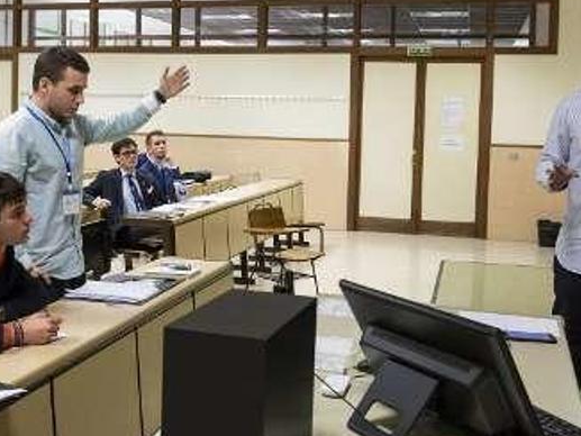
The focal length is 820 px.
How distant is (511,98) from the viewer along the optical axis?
32.9ft

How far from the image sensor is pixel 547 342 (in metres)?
2.26

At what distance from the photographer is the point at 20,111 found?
2790mm

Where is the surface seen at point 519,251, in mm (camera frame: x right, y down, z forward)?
(2575, 370, 9331)

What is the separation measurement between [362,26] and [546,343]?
859 cm

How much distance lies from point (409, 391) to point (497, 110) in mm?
9051

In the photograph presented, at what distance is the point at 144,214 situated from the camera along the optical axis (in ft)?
18.8

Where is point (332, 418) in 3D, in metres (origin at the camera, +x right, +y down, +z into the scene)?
(0.08, 0.41, 1.70)

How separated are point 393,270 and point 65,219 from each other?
516cm

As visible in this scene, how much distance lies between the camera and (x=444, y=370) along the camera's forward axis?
56.7 inches

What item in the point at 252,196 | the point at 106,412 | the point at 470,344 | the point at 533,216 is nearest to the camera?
the point at 470,344

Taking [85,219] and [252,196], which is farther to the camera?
[252,196]

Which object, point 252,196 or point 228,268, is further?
point 252,196

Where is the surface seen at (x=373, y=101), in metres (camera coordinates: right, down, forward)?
(1.06, -1.49, 10.49)

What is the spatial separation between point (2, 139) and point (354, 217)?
805cm

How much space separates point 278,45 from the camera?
10628 mm

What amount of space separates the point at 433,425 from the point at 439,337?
28 cm

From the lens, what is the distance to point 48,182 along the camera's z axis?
2.84 meters

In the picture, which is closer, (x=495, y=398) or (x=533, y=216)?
(x=495, y=398)

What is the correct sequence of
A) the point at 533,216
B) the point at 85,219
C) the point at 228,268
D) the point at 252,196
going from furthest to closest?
the point at 533,216
the point at 252,196
the point at 85,219
the point at 228,268

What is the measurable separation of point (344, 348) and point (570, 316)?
3.11 ft

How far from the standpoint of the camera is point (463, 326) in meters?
1.34

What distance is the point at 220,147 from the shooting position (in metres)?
11.0
